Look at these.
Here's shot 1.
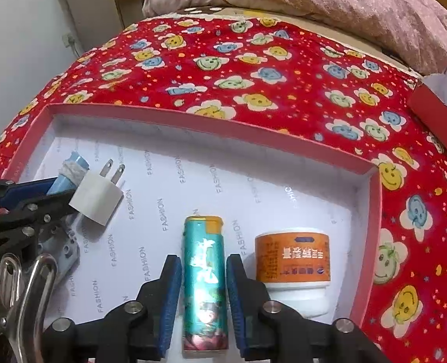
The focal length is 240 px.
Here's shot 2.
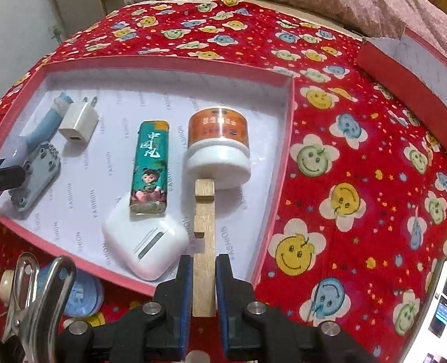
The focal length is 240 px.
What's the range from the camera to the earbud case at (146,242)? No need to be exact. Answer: 14 centimeters
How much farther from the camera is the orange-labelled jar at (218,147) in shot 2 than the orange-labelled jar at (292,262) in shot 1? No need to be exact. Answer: 4 centimeters
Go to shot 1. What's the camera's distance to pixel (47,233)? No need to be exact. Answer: 14 centimeters
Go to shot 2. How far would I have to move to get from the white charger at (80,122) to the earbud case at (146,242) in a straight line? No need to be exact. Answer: 12 centimeters
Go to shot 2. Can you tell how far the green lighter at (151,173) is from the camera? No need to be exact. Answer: 15 centimeters
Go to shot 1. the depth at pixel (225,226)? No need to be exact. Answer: 15 centimeters
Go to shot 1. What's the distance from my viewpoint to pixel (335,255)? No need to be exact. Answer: 14 centimeters
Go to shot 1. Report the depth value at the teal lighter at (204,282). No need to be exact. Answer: 12 centimeters
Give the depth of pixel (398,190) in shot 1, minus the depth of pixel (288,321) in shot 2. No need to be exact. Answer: 9 centimeters
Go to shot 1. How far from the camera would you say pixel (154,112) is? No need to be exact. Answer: 16 centimeters
